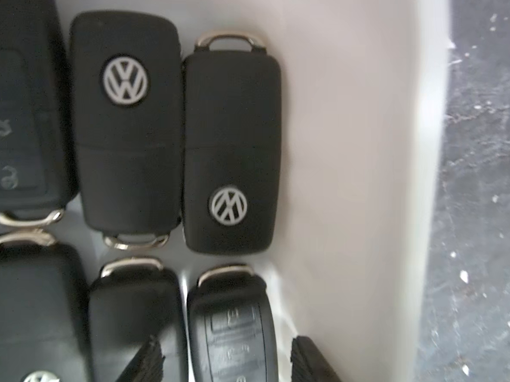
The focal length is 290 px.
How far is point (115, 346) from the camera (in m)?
0.102
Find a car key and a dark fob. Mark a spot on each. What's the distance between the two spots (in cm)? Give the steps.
Car key: pixel (228, 306), depth ≈ 10.4 cm
Dark fob: pixel (125, 50), depth ≈ 8.0 cm
Offset in the image plane ≈ 8.0 cm
Depth offset = 10.4 - 8.0 = 2.4 cm
Total distance = √(offset in the image plane² + depth offset²) = √(8.0² + 2.4²) = 8.4 cm
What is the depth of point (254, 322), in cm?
10.6
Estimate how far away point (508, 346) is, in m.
0.161
